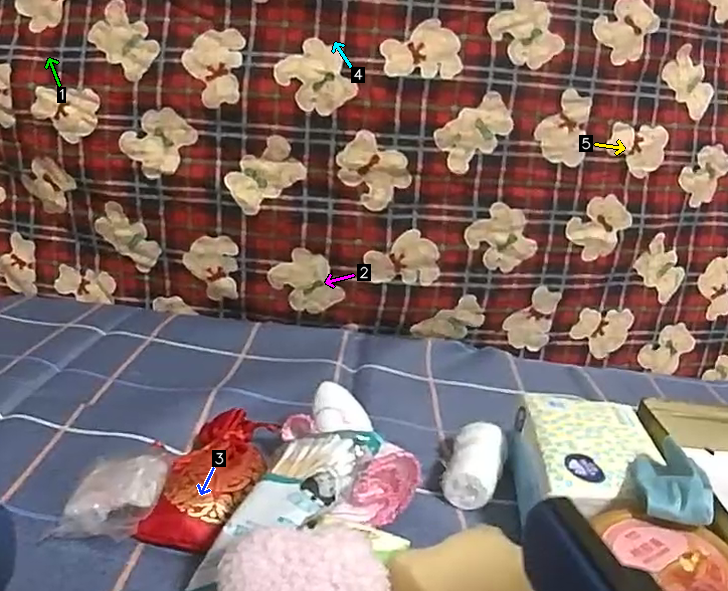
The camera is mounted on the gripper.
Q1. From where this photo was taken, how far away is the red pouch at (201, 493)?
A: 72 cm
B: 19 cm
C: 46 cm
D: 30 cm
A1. D

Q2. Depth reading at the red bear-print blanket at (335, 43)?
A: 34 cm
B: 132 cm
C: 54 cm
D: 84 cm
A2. C

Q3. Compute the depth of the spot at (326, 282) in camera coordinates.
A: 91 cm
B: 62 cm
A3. B

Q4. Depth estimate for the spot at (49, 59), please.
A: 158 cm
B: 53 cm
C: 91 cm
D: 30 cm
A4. B

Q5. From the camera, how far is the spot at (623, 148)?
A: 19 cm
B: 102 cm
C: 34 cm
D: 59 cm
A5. D

